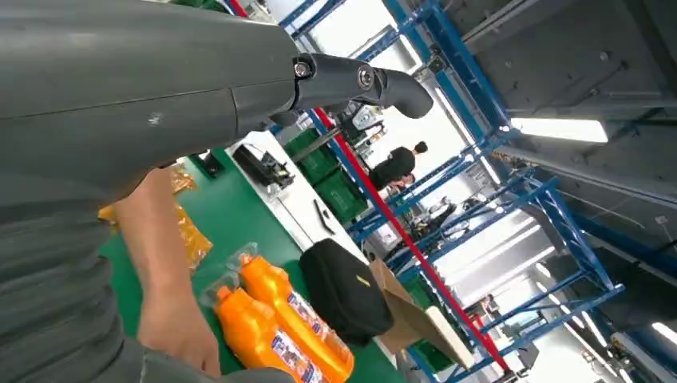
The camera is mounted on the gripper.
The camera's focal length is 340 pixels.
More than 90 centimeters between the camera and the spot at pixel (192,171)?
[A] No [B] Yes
A
